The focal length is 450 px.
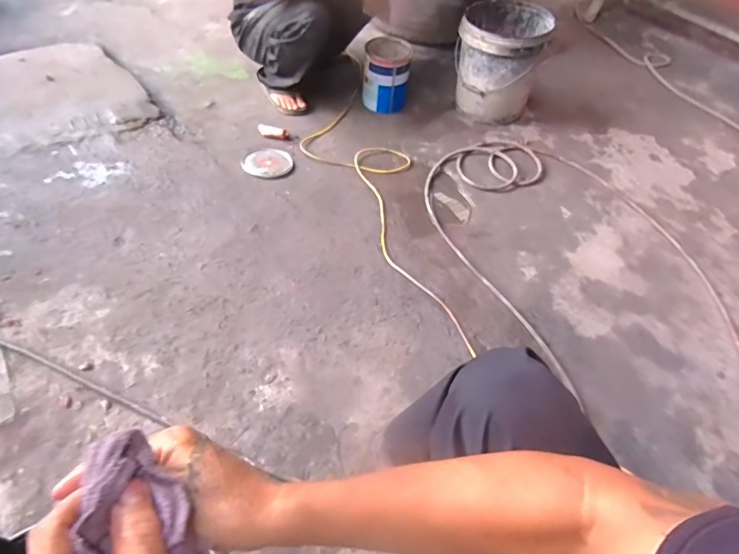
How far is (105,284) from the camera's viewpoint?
1.058m

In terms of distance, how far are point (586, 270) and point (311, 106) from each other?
1.059 metres

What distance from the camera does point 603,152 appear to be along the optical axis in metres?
1.517

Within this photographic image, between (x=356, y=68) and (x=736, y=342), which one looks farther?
(x=356, y=68)

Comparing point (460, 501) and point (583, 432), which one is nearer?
point (460, 501)

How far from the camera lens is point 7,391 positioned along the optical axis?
85.6cm

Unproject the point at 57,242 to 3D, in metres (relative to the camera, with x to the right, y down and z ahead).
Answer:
(-0.782, -0.086, 1.117)

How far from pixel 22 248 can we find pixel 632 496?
4.323ft

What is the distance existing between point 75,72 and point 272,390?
1.415 m

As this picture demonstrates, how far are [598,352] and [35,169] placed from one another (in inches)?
62.25

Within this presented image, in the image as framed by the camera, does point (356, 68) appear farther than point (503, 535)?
Yes

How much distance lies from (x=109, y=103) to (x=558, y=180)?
4.892 ft

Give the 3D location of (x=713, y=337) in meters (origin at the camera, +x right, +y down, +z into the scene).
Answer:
(0.853, 0.150, 1.105)

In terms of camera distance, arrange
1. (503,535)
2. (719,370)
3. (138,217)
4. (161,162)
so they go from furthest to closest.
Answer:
(161,162) → (138,217) → (719,370) → (503,535)

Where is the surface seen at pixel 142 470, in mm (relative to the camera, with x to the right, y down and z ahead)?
(-142, 121, 280)

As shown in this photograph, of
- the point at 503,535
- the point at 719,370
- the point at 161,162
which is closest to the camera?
the point at 503,535

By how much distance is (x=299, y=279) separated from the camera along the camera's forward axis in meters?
1.125

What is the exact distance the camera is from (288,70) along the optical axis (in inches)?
57.14

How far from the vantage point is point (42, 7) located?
195.8 cm

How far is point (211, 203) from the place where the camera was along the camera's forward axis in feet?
4.168

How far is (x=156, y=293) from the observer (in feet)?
3.423

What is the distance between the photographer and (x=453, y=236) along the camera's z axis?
1265 millimetres

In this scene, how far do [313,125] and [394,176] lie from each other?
1.195 ft
